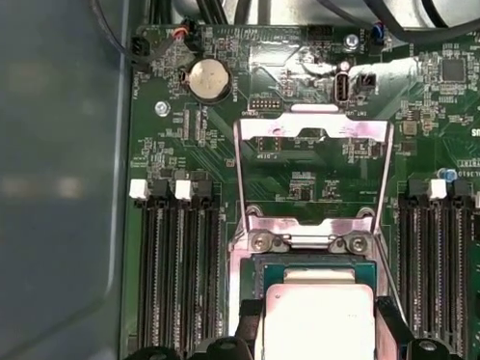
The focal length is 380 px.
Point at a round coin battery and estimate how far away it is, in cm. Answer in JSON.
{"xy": [210, 79], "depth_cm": 18.7}
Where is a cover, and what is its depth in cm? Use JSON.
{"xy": [312, 125], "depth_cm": 14.6}
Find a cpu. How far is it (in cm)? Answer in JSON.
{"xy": [318, 331], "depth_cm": 14.7}
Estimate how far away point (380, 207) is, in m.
0.18
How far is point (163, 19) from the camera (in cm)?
20.9
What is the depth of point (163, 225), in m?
0.18
